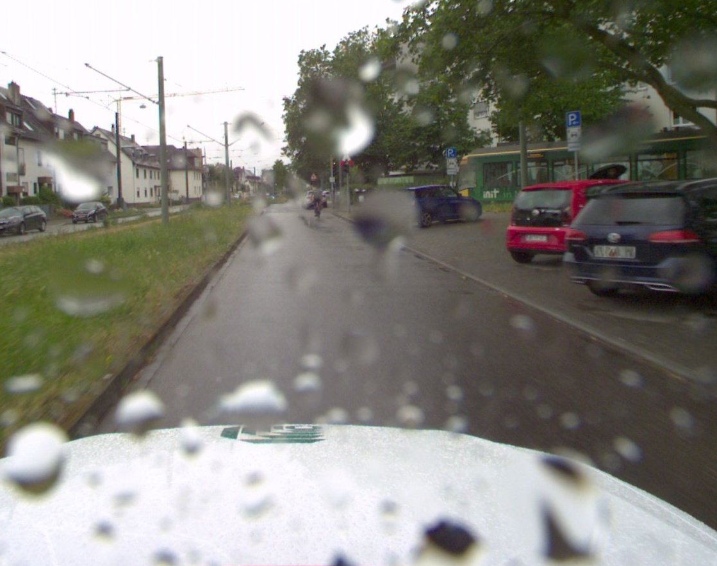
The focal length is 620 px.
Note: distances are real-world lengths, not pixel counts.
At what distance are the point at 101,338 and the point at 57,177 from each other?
2194 inches

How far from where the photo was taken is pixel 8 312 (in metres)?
6.66

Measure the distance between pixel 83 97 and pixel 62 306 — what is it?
19.7m

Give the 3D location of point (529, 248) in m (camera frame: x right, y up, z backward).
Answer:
(2.92, 0.67, -11.67)

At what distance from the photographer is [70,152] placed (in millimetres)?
56980

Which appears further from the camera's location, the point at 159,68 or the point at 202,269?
the point at 159,68

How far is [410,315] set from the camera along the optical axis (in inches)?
308

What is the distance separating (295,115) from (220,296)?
219 ft

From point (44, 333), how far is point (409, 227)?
1804 centimetres

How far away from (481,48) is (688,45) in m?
8.58

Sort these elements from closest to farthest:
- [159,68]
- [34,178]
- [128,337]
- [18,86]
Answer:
[128,337] < [159,68] < [34,178] < [18,86]

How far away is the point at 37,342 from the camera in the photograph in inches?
201

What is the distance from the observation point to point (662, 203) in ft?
24.6

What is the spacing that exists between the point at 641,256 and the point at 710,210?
85 cm

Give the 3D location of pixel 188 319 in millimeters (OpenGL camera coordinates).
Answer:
(-2116, -431, -7483)

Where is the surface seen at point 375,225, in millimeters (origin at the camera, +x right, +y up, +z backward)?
(464, 2221, -24294)

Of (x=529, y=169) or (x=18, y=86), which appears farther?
(x=18, y=86)

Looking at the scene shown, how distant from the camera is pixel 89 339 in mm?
5325

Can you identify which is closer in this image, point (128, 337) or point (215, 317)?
point (128, 337)

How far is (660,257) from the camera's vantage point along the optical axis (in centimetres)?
741

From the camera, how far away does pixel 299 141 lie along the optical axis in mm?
73983

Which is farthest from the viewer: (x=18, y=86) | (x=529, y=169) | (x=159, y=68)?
(x=18, y=86)

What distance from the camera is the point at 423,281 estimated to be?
34.7 ft
